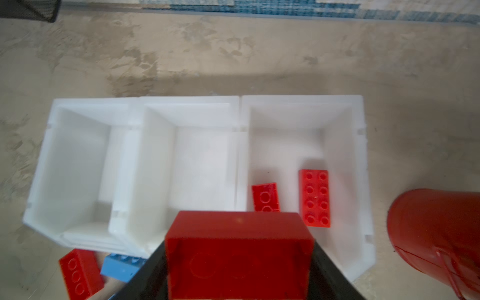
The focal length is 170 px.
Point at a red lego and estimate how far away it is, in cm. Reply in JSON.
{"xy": [314, 178], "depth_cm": 20.9}
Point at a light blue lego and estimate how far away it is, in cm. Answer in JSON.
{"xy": [120, 267], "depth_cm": 21.5}
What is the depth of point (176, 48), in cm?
30.0
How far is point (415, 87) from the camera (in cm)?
23.4
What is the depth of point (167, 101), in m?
0.191
